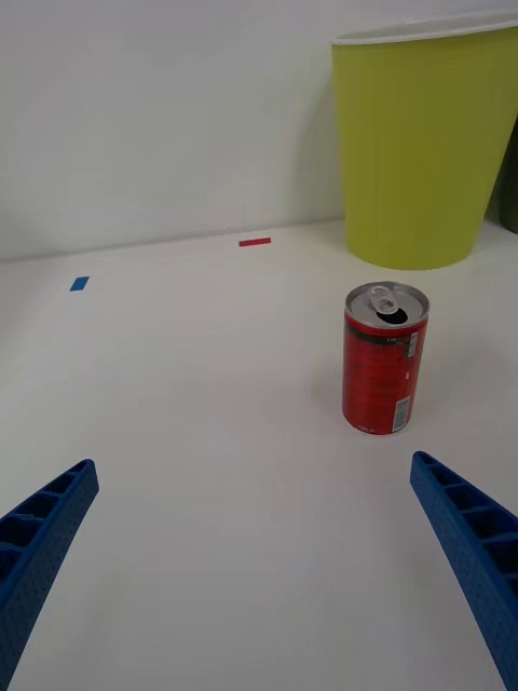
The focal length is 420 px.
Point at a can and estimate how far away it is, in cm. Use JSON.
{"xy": [386, 360], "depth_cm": 26.6}
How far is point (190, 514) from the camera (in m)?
0.27
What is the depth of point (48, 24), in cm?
47.0
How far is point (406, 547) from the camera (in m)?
0.24
